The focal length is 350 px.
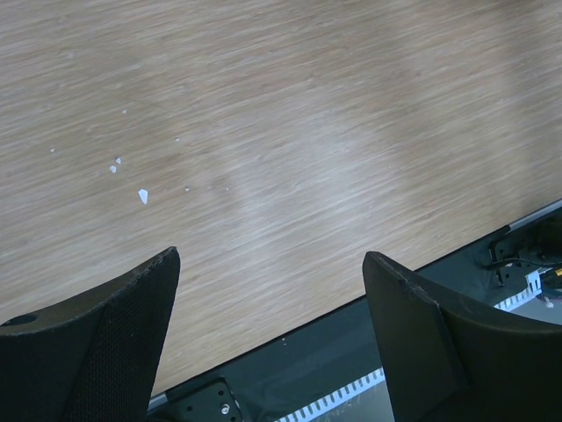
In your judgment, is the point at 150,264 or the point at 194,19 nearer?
the point at 150,264

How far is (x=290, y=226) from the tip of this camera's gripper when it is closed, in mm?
272

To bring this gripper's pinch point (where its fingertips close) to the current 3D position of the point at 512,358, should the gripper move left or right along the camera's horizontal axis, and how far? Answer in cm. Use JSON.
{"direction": "right", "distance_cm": 4.1}

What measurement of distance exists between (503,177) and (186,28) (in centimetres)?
46.1

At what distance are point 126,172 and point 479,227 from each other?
470mm

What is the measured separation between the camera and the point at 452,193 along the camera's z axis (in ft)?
1.549

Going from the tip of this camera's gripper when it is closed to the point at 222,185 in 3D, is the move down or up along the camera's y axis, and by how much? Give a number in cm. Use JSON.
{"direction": "up", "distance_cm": 4.9}

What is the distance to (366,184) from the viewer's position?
1.439ft

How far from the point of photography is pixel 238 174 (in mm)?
398

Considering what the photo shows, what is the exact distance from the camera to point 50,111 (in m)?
0.343

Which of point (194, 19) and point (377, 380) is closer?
point (194, 19)

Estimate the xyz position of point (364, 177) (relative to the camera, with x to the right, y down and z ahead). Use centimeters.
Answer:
(10.5, -4.5, 43.7)

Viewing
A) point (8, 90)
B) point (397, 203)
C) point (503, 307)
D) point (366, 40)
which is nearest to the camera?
point (8, 90)

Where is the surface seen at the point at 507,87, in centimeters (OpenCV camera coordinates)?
(31.2, -17.4, 47.2)

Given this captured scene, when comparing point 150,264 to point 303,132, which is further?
point 303,132

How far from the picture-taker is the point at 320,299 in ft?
1.453

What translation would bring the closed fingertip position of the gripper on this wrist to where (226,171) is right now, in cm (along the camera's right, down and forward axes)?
(-6.0, -6.5, 24.5)

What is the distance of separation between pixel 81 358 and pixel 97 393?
0.042ft

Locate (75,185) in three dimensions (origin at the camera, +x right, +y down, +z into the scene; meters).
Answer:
(-0.215, -0.029, 0.358)

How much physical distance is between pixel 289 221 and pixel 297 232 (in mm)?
18

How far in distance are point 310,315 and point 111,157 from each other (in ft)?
0.979

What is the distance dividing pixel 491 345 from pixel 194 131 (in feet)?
1.193

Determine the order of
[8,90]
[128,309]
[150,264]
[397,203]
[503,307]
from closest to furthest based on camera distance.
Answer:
[128,309]
[150,264]
[8,90]
[397,203]
[503,307]

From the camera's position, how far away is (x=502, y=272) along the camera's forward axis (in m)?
0.497

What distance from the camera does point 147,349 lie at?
4.27 inches

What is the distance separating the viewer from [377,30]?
1.366ft

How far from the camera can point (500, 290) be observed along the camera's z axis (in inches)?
20.07
